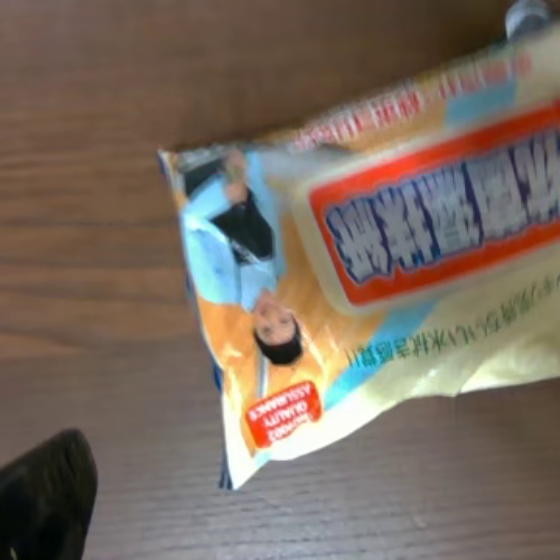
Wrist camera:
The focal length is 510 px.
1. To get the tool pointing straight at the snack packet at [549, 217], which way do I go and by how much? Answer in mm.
right by 67 and up by 23
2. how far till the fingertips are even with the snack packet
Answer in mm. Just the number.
81
